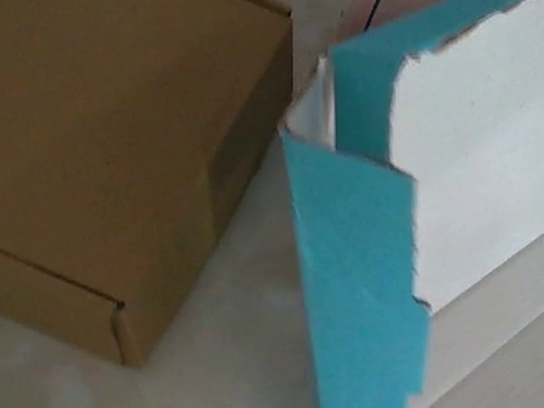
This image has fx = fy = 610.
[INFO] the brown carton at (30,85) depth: 219 millimeters
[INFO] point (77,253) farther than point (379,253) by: 55 millimeters
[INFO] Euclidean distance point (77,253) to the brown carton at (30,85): 69 millimeters
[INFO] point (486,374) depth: 238 millimeters
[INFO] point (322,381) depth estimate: 169 millimeters
